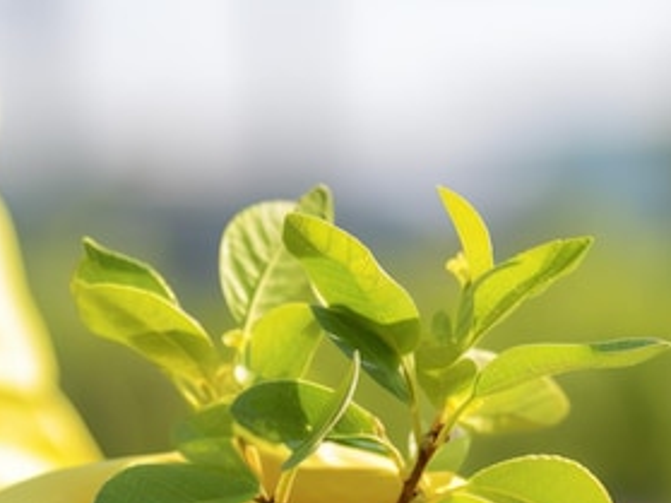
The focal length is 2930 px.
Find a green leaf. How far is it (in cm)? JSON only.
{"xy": [532, 383], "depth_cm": 81.3}
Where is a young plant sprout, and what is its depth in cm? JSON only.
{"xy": [390, 352], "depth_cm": 76.6}
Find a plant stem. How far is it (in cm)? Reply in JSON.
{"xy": [417, 472], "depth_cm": 78.3}
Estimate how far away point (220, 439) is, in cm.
76.8
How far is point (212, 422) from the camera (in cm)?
76.6
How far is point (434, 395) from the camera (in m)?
0.772
